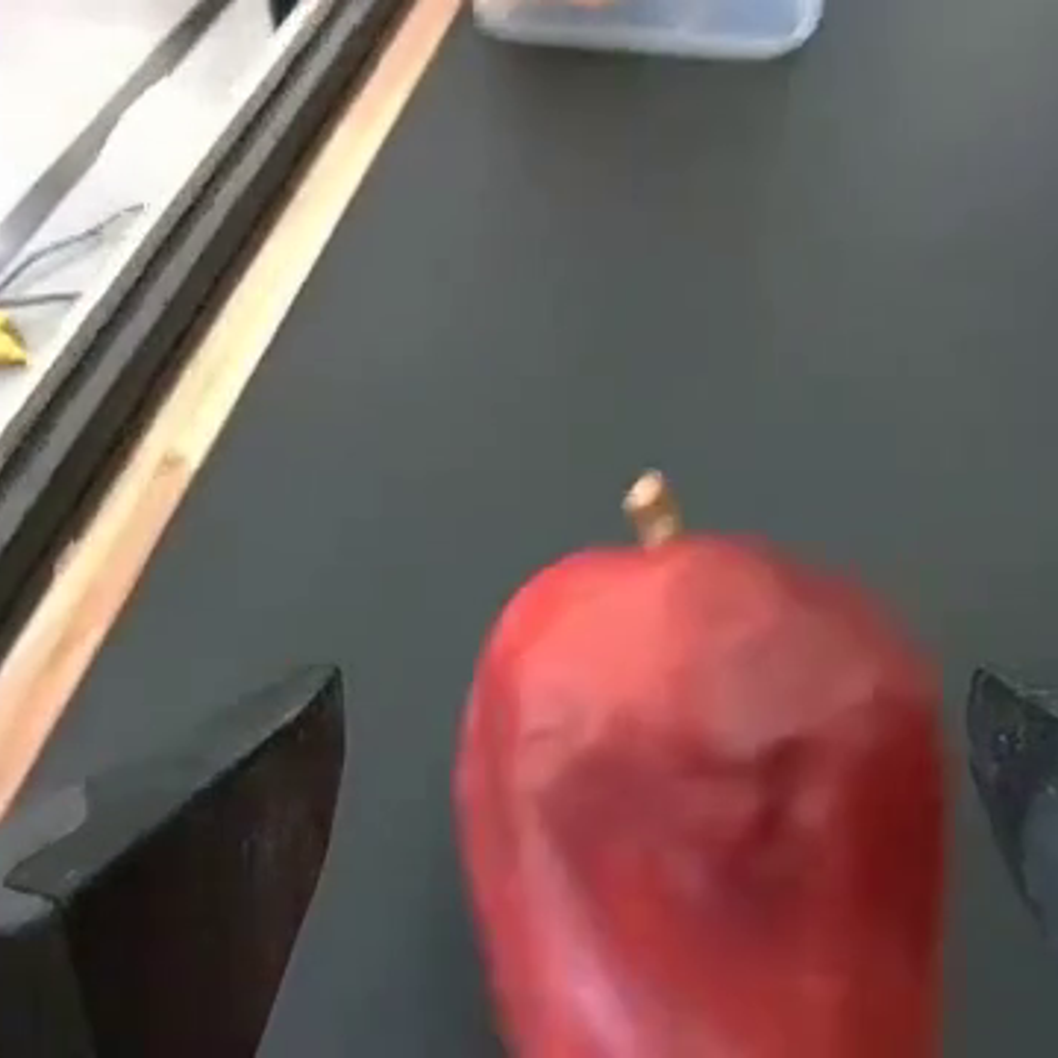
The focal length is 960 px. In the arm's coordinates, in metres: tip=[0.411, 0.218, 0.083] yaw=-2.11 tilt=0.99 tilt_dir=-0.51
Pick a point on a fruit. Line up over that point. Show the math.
Fruit: pixel (700, 780)
Going straight down, the gripper lands at: (662, 717)
Offset right in the image ≈ 0.004 m
Offset up in the image ≈ -0.008 m
Image right, in the arm's axes = (cos(yaw), sin(yaw)) = (cos(-2.11), sin(-2.11)) = (-0.513, -0.858)
Image up, in the arm's axes = (-sin(yaw), cos(yaw)) = (0.858, -0.513)
Move = offset right × image right + offset up × image up = 0.004 × (-0.513, -0.858) + (-0.008) × (0.858, -0.513) = (-0.009, 0.001) m
Goal = tip + move = (0.411, 0.218) + (-0.009, 0.001) = (0.402, 0.219) m
Length of the move = √((-0.009)² + 0.001²) = 0.009 m
Already lined up (within 0.02 m)? 0.009 < 0.02, so yes
